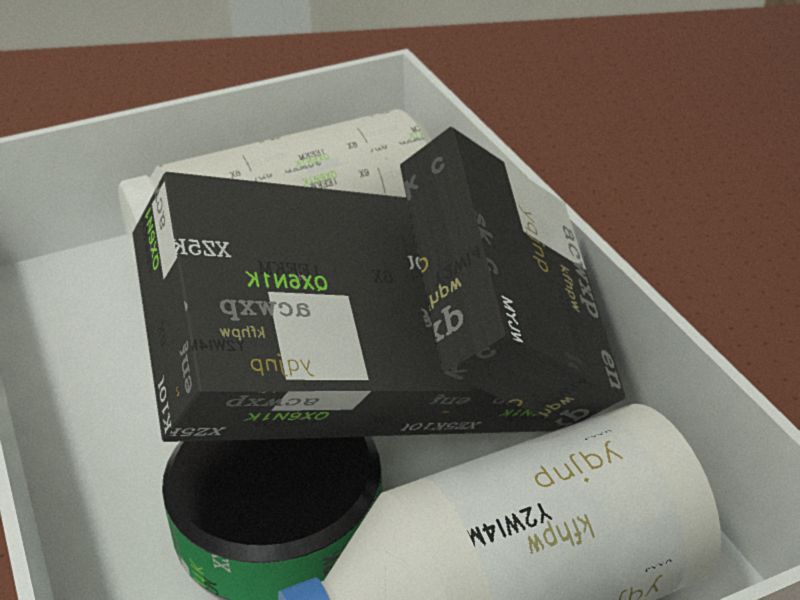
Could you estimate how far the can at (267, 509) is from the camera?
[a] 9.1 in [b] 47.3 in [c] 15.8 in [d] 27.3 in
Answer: [c]
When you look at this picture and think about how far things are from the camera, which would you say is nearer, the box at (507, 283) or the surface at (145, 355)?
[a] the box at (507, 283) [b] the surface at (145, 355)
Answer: [a]
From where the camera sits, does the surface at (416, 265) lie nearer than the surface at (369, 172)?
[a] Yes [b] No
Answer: [a]
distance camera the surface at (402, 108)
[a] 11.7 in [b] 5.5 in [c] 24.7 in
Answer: [c]
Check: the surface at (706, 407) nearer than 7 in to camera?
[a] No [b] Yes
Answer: [a]
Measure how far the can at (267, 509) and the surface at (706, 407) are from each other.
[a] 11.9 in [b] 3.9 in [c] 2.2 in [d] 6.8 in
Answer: [d]
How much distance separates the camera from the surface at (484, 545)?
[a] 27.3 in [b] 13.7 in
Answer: [b]
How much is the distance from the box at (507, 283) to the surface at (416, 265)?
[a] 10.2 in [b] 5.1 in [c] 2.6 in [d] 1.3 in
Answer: [c]
